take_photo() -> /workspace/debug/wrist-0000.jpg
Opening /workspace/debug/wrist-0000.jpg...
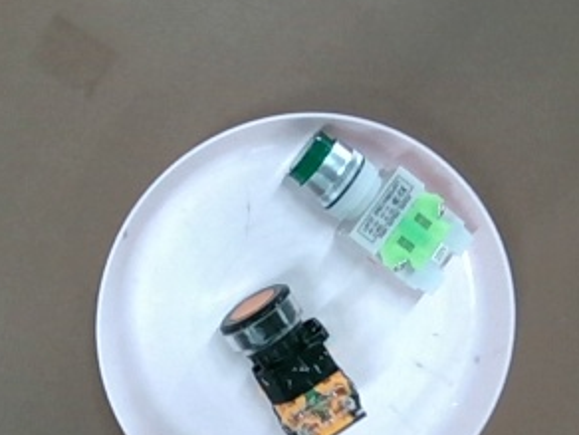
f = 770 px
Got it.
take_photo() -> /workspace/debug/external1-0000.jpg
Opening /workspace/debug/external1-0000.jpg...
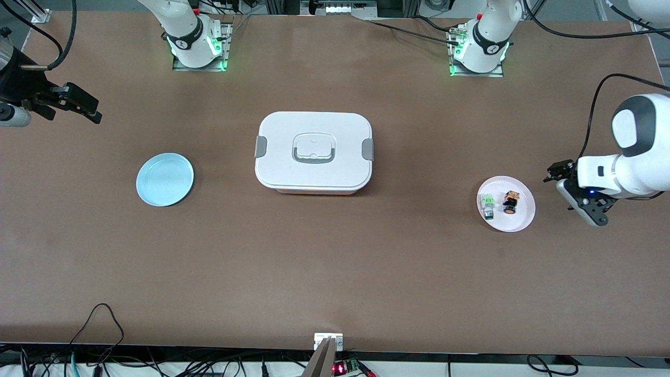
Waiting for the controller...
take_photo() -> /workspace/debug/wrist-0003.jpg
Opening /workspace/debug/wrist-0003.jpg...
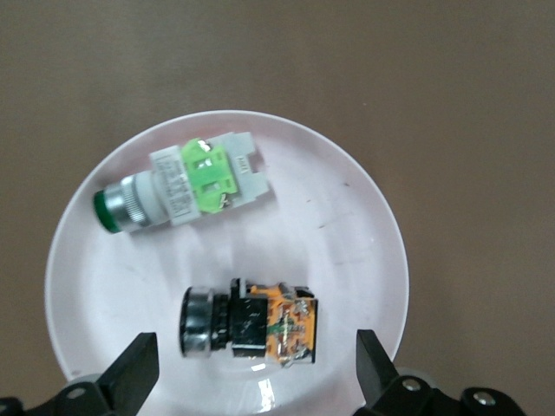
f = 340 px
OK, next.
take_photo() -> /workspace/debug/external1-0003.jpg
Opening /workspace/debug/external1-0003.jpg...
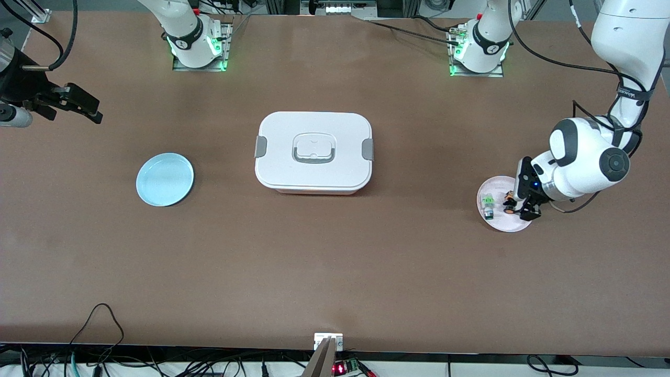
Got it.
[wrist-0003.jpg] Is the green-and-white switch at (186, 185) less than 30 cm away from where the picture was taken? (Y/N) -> Y
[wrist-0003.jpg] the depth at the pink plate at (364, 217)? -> roughly 18.8 cm
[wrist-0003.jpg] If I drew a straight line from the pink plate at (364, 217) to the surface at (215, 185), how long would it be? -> roughly 8.4 cm
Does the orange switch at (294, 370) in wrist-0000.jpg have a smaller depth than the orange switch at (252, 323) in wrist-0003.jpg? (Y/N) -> N
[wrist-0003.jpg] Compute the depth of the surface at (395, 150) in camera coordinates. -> roughly 19.3 cm
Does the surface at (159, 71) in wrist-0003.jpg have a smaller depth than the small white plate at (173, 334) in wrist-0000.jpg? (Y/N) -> Y
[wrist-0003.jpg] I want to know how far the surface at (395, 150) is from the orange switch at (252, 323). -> roughly 12.4 cm
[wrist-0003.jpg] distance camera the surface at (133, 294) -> roughly 18.5 cm
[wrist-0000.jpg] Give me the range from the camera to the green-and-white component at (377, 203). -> roughly 31.9 cm
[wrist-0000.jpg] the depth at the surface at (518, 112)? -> roughly 35.8 cm
